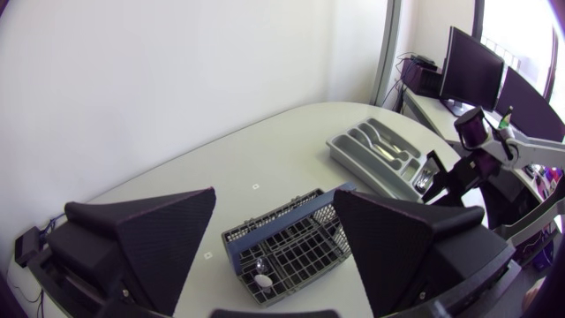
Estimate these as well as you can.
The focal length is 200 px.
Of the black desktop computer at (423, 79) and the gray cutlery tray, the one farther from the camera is the black desktop computer.
